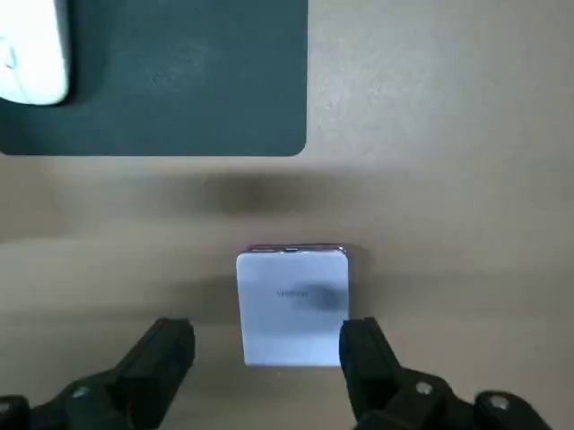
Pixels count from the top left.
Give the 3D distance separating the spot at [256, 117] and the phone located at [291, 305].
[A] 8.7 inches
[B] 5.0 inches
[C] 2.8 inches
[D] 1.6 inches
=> [B] 5.0 inches
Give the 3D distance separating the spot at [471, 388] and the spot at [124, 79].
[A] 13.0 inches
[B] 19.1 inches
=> [A] 13.0 inches
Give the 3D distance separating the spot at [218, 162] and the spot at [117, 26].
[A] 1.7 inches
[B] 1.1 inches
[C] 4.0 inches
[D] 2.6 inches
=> [C] 4.0 inches
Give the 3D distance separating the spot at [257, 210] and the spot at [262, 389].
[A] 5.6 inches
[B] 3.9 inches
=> [A] 5.6 inches
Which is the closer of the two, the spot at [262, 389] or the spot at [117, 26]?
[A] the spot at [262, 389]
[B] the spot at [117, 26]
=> [B] the spot at [117, 26]
